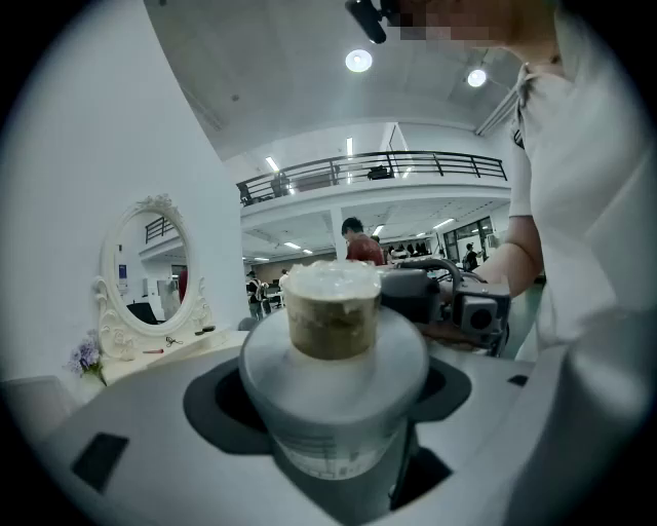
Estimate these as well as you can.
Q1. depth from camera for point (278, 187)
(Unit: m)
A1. 3.30 m

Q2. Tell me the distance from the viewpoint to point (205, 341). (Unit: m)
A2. 0.64 m

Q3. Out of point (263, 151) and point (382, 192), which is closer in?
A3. point (382, 192)

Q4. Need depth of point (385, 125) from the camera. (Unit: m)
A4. 3.27 m

